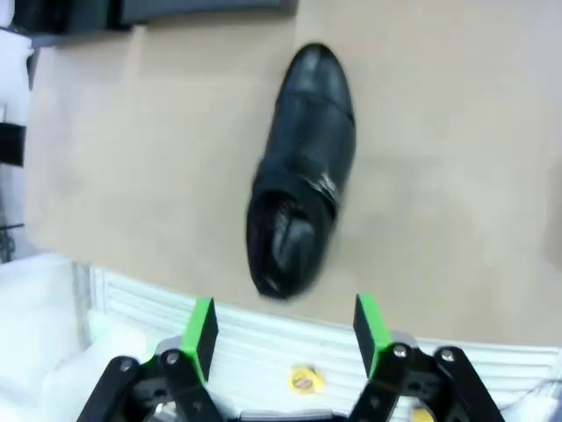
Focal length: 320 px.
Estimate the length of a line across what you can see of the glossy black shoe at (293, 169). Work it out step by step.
Physical size ≈ 8.2 cm
Edges: (261, 160), (344, 184)
Size in pixels = sqrt((344 - 261)^2 + (184 - 160)^2) = 86 px
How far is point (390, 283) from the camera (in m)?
0.348
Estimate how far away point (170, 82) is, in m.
0.379
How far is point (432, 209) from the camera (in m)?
0.327
